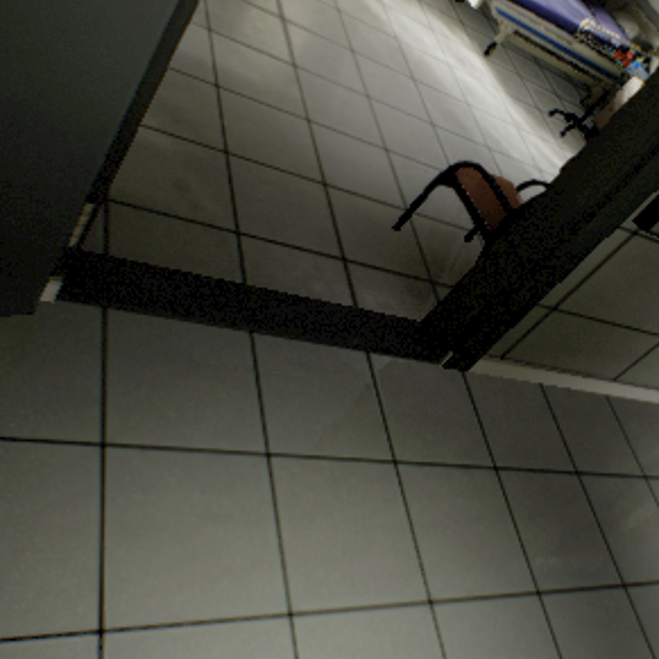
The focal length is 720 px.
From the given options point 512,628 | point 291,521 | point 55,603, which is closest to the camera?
point 55,603

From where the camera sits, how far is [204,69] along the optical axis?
364 cm

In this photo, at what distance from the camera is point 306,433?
2561 mm

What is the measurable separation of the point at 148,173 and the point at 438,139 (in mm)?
2167

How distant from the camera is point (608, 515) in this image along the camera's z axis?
3083mm

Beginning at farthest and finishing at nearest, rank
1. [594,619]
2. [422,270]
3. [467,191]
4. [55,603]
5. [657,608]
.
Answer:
[422,270], [467,191], [657,608], [594,619], [55,603]

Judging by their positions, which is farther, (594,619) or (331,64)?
(331,64)

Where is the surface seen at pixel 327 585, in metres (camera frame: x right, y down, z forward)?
(0.01, 0.75, 2.25)

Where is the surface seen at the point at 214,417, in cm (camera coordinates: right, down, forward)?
(-34, 27, 242)

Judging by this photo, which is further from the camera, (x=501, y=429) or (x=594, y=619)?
(x=501, y=429)

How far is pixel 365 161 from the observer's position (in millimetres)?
3880

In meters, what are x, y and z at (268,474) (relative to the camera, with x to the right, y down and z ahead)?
(-0.17, 0.45, 2.39)

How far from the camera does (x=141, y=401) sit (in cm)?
234

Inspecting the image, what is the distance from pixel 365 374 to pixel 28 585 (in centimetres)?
136

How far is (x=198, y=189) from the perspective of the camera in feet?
10.0

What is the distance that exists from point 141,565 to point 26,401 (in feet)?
1.80

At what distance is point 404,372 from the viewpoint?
300 cm

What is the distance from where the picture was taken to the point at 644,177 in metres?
2.37

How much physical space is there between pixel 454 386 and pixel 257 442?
3.33 feet

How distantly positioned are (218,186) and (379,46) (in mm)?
2407

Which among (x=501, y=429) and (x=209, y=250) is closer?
(x=209, y=250)

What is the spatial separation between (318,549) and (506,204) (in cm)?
159

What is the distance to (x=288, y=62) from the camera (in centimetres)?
412
